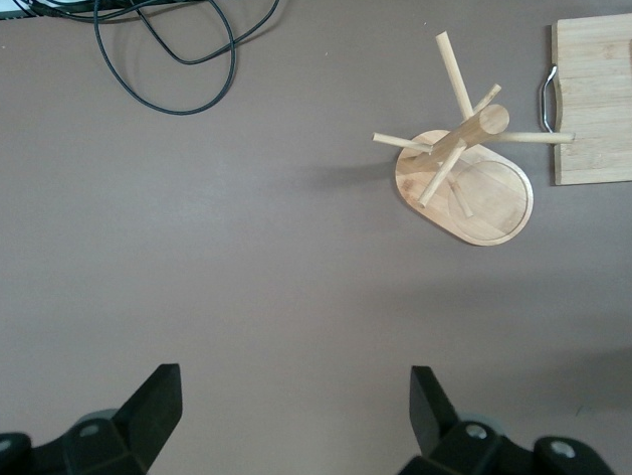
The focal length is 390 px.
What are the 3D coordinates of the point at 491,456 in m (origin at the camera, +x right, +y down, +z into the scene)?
(0.043, 0.054, 0.094)

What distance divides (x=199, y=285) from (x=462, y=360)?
439 millimetres

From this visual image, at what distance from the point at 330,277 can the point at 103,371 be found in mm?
409

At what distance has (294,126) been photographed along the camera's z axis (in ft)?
1.995

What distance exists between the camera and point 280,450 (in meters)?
0.638

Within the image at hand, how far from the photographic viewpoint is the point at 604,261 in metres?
0.594

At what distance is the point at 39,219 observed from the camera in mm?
636

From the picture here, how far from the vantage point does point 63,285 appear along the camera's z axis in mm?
640

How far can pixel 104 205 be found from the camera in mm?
630

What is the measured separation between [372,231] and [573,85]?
364 mm

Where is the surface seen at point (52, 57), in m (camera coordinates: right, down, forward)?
(-0.419, -0.286, 0.622)

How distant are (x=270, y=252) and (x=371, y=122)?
256mm

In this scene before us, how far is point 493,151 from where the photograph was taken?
0.590 metres

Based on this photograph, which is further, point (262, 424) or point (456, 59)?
point (262, 424)

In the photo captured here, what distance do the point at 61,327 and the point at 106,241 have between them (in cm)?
16.5

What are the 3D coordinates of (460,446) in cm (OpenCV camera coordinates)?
(3.7, 5.3, 9.8)

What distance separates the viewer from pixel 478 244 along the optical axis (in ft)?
1.948

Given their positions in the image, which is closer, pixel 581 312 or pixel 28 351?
pixel 581 312

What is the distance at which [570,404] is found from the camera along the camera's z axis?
1.996 feet

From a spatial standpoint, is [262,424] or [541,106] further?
[262,424]

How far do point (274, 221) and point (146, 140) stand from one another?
0.243 m
